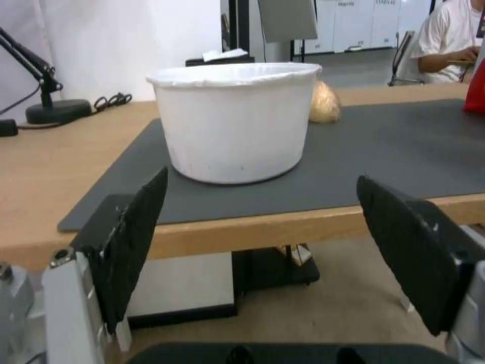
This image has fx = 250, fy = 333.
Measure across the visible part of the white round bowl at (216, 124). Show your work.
Real size ≈ 17.9 cm
Edges: (163, 127), (308, 120)
Size in the image = √((308 - 163)² + (127 - 120)²) = 145 px
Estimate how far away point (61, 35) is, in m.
0.753
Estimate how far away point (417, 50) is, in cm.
189.5
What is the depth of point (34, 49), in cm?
71.9
